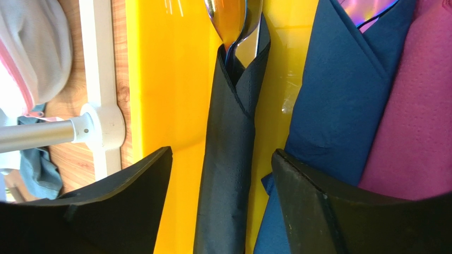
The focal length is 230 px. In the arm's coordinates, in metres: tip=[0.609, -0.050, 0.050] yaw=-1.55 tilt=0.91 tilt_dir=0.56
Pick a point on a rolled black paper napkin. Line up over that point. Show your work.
Rolled black paper napkin: at (228, 116)
Where the gripper would land: (222, 152)
Error right in the picture ≈ 0.006 m
Error up in the picture ≈ 0.024 m
Picture right, in the arm's axes = (cos(yaw), sin(yaw)) = (cos(-1.55), sin(-1.55)) = (0.021, -1.000)
Picture up, in the arm's axes = (-sin(yaw), cos(yaw)) = (1.000, 0.021)
Move = error right × picture right + error up × picture up = 0.006 × (0.021, -1.000) + 0.024 × (1.000, 0.021) = (0.024, -0.005) m
New position = tip + move = (0.609, -0.050) + (0.024, -0.005) = (0.633, -0.055) m
Distance to move = √(0.024² + (-0.005)²) = 0.025 m
Already lined up (within 0.02 m)? 0.025 ≥ 0.02, so no
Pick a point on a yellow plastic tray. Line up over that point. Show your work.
Yellow plastic tray: at (170, 79)
Where the gripper would land: (222, 152)
Error right in the picture ≈ -0.027 m
Error up in the picture ≈ 0.047 m
Picture right, in the arm's axes = (cos(yaw), sin(yaw)) = (cos(-1.55), sin(-1.55)) = (0.021, -1.000)
Picture up, in the arm's axes = (-sin(yaw), cos(yaw)) = (1.000, 0.021)
Move = error right × picture right + error up × picture up = -0.027 × (0.021, -1.000) + 0.047 × (1.000, 0.021) = (0.046, 0.028) m
New position = tip + move = (0.609, -0.050) + (0.046, 0.028) = (0.655, -0.022) m
Distance to move = √(0.046² + 0.028²) = 0.054 m
Already lined up (within 0.02 m)? 0.054 ≥ 0.02, so no
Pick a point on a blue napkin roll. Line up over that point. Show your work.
Blue napkin roll: at (339, 106)
Where the gripper would land: (222, 152)
Error right in the picture ≈ 0.069 m
Error up in the picture ≈ 0.031 m
Picture right, in the arm's axes = (cos(yaw), sin(yaw)) = (cos(-1.55), sin(-1.55)) = (0.021, -1.000)
Picture up, in the arm's axes = (-sin(yaw), cos(yaw)) = (1.000, 0.021)
Move = error right × picture right + error up × picture up = 0.069 × (0.021, -1.000) + 0.031 × (1.000, 0.021) = (0.032, -0.068) m
New position = tip + move = (0.609, -0.050) + (0.032, -0.068) = (0.641, -0.118) m
Distance to move = √(0.032² + (-0.068)²) = 0.075 m
Already lined up (within 0.02 m)? 0.075 ≥ 0.02, so no
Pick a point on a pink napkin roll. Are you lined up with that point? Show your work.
Pink napkin roll: at (419, 116)
Where the gripper would land: (222, 152)
Error right in the picture ≈ 0.097 m
Error up in the picture ≈ 0.028 m
Picture right, in the arm's axes = (cos(yaw), sin(yaw)) = (cos(-1.55), sin(-1.55)) = (0.021, -1.000)
Picture up, in the arm's axes = (-sin(yaw), cos(yaw)) = (1.000, 0.021)
Move = error right × picture right + error up × picture up = 0.097 × (0.021, -1.000) + 0.028 × (1.000, 0.021) = (0.030, -0.096) m
New position = tip + move = (0.609, -0.050) + (0.030, -0.096) = (0.639, -0.146) m
Distance to move = √(0.030² + (-0.096)²) = 0.101 m
Lined up (within 0.02 m)? 0.101 ≥ 0.02, so no
